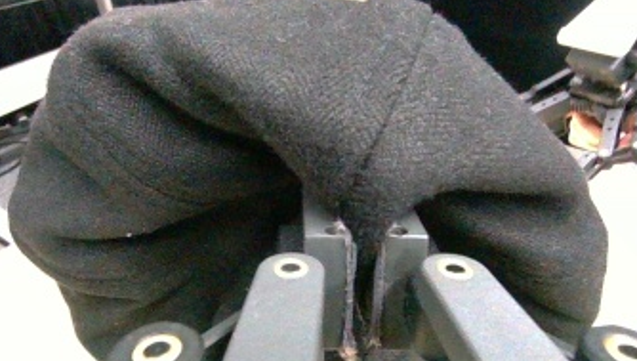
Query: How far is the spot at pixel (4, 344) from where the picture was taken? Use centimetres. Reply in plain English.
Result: Maybe 36.0 cm.
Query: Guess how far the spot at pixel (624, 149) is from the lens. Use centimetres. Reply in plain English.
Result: 32.8 cm or so.
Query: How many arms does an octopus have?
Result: An octopus has eight arms.
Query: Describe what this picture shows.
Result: A robot gripper is pinching a bunched-up piece of dark woven fabric above a white surface, with some equipment in the background.
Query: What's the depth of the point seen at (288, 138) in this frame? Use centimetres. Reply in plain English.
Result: 7.8 cm or so.
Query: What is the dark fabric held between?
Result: The two gripper jaws
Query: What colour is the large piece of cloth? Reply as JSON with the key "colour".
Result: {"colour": "dark grey"}
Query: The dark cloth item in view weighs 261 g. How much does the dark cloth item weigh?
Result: The dark cloth item weighs 261 g.
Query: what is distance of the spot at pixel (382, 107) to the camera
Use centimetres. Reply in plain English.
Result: It's roughly 7.9 cm from the lens.
